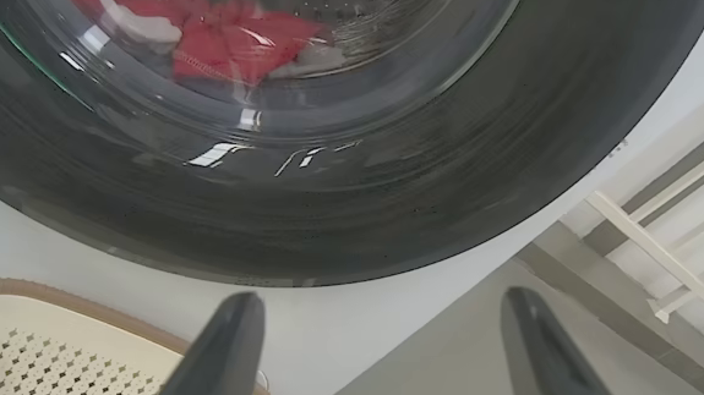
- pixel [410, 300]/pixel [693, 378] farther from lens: pixel [693, 378]
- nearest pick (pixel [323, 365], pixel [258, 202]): pixel [258, 202]
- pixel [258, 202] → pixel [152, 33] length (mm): 138
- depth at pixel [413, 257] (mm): 421
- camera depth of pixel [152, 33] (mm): 429
